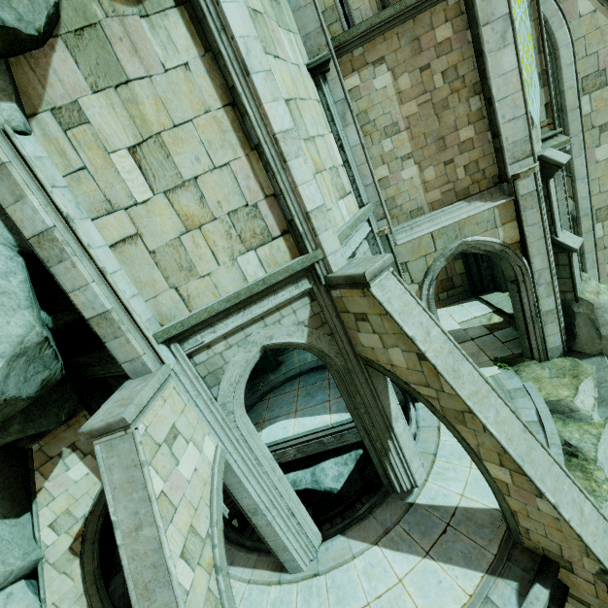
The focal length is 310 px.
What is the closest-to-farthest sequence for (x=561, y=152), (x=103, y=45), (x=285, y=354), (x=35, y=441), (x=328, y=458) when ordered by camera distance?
(x=103, y=45) < (x=35, y=441) < (x=561, y=152) < (x=328, y=458) < (x=285, y=354)

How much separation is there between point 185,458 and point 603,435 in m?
10.9

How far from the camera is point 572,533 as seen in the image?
5.38 m

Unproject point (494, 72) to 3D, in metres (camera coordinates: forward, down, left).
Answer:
(7.84, -5.83, -4.81)

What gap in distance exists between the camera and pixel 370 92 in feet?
28.2

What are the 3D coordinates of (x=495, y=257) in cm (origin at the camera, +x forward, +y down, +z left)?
(976, -145, -602)

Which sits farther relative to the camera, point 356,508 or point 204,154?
point 356,508

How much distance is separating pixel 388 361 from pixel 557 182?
8.52 m

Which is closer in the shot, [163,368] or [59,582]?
[163,368]

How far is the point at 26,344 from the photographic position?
4733 millimetres

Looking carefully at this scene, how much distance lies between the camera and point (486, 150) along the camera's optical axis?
8.95m

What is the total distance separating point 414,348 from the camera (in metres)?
5.71

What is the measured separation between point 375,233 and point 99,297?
23.4 feet

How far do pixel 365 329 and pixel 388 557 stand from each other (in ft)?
18.4

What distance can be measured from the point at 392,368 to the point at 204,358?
3.86m

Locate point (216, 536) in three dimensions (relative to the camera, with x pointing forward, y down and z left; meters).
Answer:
(5.17, 3.88, 1.47)

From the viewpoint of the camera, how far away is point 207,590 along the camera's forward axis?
15.5ft

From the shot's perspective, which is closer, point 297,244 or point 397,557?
point 297,244

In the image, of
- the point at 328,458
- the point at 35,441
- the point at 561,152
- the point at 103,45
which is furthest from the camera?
the point at 328,458

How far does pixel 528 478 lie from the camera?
17.5ft

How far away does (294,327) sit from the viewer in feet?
21.8

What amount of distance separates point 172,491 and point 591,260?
62.3 ft

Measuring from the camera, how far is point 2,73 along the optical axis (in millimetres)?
4362
